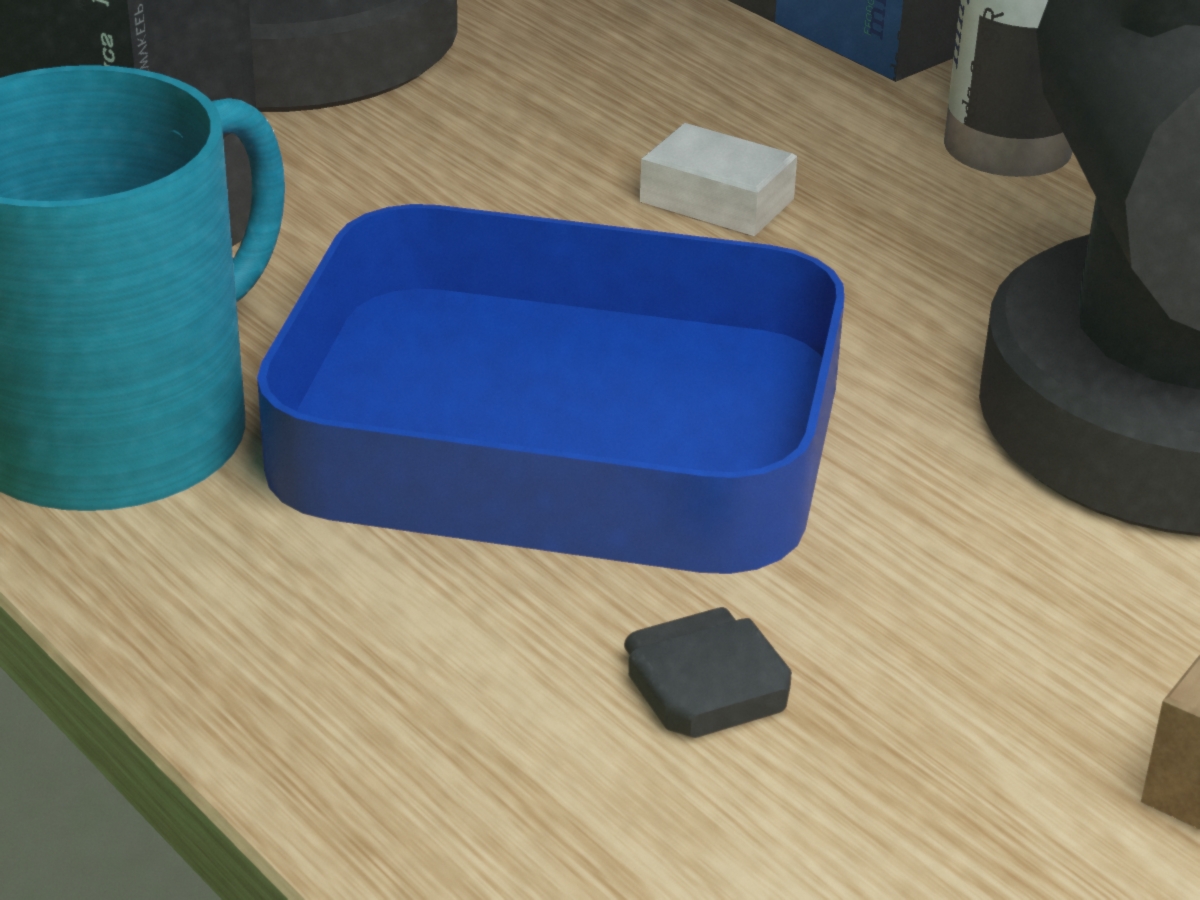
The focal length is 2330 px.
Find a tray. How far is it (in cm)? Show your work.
Location: (556, 380)
Edge pixels: (272, 344), (828, 421)
Apparent size = √((828 - 272)² + (421 - 344)²) = 561 px
Real size ≈ 16.0 cm
Distance = focal length · real size / apparent size = 2330 · 16.0 / 561 = 66.5 cm
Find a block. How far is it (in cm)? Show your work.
Location: (718, 179)
Edge pixels: (642, 158), (791, 200)
Apparent size = √((791 - 642)² + (200 - 158)²) = 155 px
Real size ≈ 5.3 cm
Distance = focal length · real size / apparent size = 2330 · 5.3 / 155 = 79.7 cm
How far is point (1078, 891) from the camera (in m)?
0.544
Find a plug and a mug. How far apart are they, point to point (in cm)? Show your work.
Plug: at (707, 672), depth ≈ 58.9 cm
Mug: at (123, 283), depth ≈ 61.6 cm
Offset across the image ≈ 18.3 cm
Depth offset = 61.6 - 58.9 = 2.7 cm
Straight-line distance = √(offset across the image² + depth offset²) = √(18.3² + 2.7²) = 18.5 cm
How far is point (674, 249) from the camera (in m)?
0.723
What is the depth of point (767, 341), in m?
0.728
